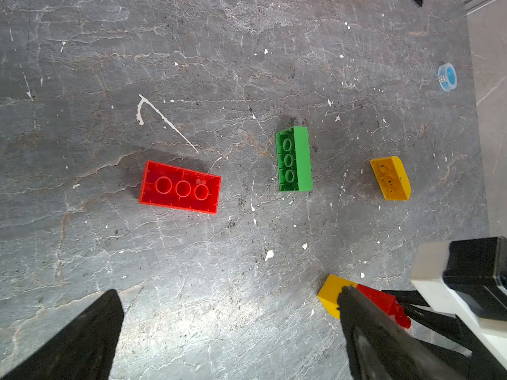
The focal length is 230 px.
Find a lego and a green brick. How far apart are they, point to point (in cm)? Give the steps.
Lego: at (178, 188), depth ≈ 19.4 cm
Green brick: at (293, 152), depth ≈ 24.9 cm
Offset across the image ≈ 11.6 cm
Depth offset = 24.9 - 19.4 = 5.5 cm
Distance = √(offset across the image² + depth offset²) = √(11.6² + 5.5²) = 12.8 cm
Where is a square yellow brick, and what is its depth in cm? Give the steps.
Pixel: (388, 166)
Edge pixels: (384, 157), (400, 199)
Apparent span = √((400 - 384)² + (199 - 157)²) = 45 px
Actual span ≈ 6.4 cm
Depth = focal length × actual span / apparent span = 230 × 6.4 / 45 = 32.7 cm
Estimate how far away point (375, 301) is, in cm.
22.9
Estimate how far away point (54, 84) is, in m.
0.17
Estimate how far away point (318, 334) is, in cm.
27.2
